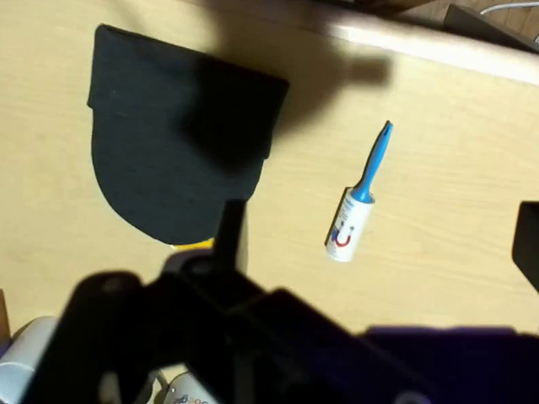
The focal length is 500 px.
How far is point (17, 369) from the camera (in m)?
0.602
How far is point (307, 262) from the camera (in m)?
0.594
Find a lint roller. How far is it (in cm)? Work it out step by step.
Position in the image: (356, 205)
Endpoints: (335, 259), (388, 121)
Apparent span = sqrt((388 - 335)^2 + (259 - 121)^2) = 148 px
Real span ≈ 16.1 cm
Depth = focal length * real span / apparent span = 500 * 16.1 / 148 = 54.4 cm
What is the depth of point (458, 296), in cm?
59.7
